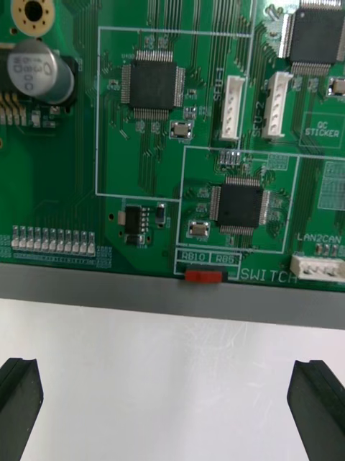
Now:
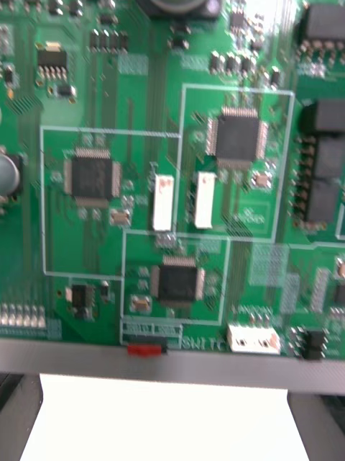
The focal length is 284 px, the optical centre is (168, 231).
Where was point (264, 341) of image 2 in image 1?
[331, 271]
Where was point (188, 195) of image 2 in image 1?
[256, 105]
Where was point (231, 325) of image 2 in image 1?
[294, 254]
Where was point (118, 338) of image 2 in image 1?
[171, 268]
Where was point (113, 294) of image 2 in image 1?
[169, 218]
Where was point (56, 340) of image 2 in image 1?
[105, 270]
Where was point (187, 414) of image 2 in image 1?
[208, 387]
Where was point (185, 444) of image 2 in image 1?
[205, 417]
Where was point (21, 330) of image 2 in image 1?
[69, 258]
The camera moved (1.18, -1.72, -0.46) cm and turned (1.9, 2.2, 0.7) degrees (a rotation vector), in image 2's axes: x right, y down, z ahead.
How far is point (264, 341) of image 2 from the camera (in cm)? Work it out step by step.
Same point in image 1: (331, 271)
Lens distortion: small
With the camera's turn undone = (331, 271) rotated by (-1.9, -2.2, -0.7) degrees = (318, 278)
Disparity in y = 278 − 341 = -63 px
Pixels from centre = 278 − 231 = 47 px
Depth = (focal length × move down − pixels from centre × move ahead) ÷ disparity = (284 × (-1.72) − 47 × (-0.46)) ÷ (-63) = (-488.48 − (-21.62)) ÷ (-63) = -466.86 ÷ (-63) = 7.4 cm
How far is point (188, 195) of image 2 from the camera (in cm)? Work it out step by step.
Same point in image 1: (256, 105)
Lens distortion: small
With the camera's turn undone = (256, 105) rotated by (-1.9, -2.2, -0.7) degrees = (242, 116)
Disparity in y = 116 − 195 = -79 px
Pixels from centre = 116 − 231 = -115 px
Depth = (focal length × move down − pixels from centre × move ahead) ÷ disparity = (284 × (-1.72) − (-115) × (-0.46)) ÷ (-79) = (-488.48 − 52.9) ÷ (-79) = -541.38 ÷ (-79) = 6.9 cm
